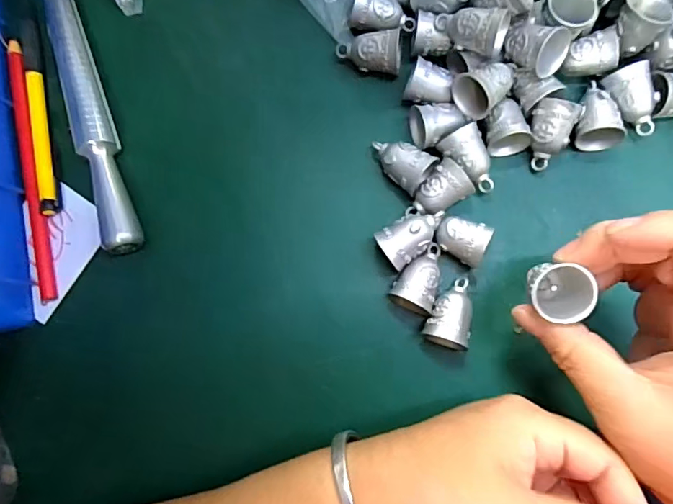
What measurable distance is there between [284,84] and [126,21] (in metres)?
0.110

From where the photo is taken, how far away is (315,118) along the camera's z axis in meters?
0.297

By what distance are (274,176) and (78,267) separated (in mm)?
129

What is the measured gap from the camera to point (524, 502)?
18.3cm

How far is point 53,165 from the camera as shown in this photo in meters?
0.295

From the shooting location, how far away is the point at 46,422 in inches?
11.32

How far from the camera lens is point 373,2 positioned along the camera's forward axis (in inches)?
10.92

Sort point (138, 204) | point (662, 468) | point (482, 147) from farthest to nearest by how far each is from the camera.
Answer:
point (138, 204) > point (482, 147) > point (662, 468)

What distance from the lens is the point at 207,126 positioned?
0.300m

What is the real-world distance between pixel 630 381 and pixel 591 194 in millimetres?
124

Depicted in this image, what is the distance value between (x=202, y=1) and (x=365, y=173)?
15.4 cm

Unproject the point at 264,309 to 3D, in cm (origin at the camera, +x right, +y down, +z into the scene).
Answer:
(-4.3, 3.4, 29.5)

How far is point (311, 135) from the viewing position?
297mm

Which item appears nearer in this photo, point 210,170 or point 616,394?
point 616,394

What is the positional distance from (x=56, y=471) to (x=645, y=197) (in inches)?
14.58

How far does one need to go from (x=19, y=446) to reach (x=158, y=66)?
0.239m

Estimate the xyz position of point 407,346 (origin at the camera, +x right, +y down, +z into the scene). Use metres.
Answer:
(0.039, 0.053, 0.273)

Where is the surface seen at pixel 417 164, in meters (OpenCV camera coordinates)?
(0.043, -0.047, 0.262)

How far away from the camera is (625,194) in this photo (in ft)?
0.909

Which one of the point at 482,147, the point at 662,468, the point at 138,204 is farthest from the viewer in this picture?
the point at 138,204

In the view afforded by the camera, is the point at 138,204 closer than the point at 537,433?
No

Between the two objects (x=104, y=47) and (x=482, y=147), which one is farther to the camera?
(x=104, y=47)

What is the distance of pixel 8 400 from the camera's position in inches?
11.19
